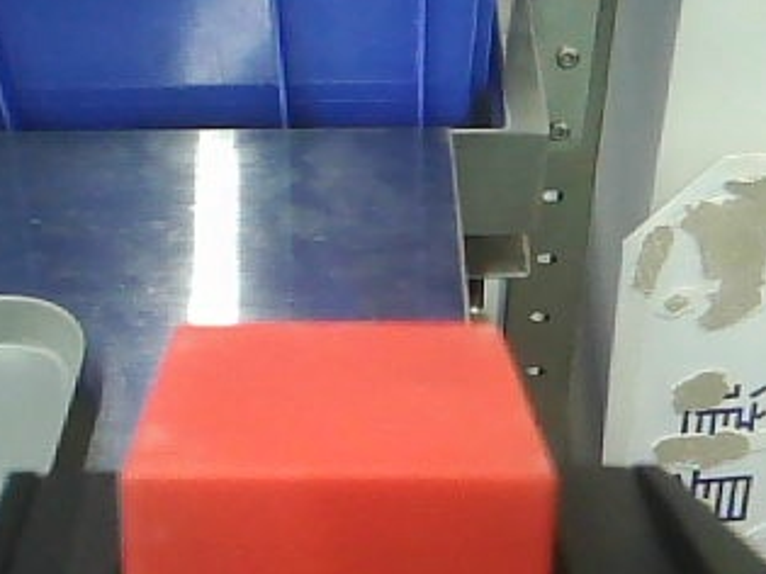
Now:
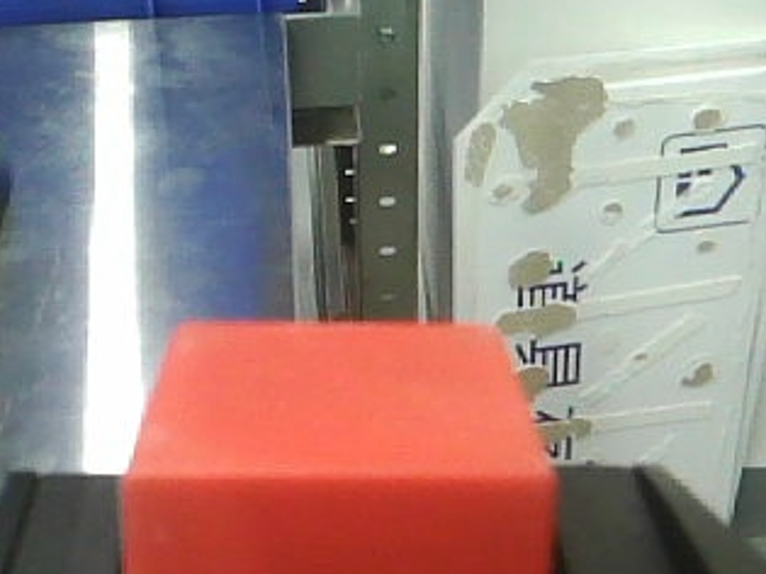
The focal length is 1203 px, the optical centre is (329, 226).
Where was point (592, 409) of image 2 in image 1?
[757, 549]
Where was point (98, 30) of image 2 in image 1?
[219, 142]
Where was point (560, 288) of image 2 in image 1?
[734, 414]
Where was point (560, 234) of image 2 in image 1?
[741, 354]
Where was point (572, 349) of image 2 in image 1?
[741, 481]
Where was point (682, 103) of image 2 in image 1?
out of view
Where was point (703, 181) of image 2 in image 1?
out of view
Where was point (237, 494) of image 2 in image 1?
moved
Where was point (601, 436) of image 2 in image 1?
out of view
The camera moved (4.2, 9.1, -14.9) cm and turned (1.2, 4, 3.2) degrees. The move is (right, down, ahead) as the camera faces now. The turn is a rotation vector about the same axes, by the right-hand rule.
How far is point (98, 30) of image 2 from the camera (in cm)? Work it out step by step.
Same point in image 1: (219, 142)
Lens distortion: small
Corrected for the turn = (219, 142) rotated by (-1.2, -4, -3.2) degrees = (130, 175)
Shift in y = 175 - 30 = 145 px
Pixels from centre = 175 - 226 = -51 px
Depth = (focal length × move down - pixels from centre × move ahead) / shift = (1203 × 9.1 - (-51) × (-14.9)) / 145 = (10947.3 - 759.9) / 145 = 10187.4 / 145 = 70.3 cm
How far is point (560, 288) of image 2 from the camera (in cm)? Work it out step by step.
Same point in image 1: (734, 414)
Lens distortion: small
Corrected for the turn = (734, 414) rotated by (-1.2, -4, -3.2) degrees = (654, 415)
Shift in y = 415 - 288 = 127 px
Pixels from centre = 415 - 226 = 189 px
Depth = (focal length × move down - pixels from centre × move ahead) / shift = (1203 × 9.1 - 189 × (-14.9)) / 127 = (10947.3 - (-2816.1)) / 127 = 13763.4 / 127 = 108.4 cm
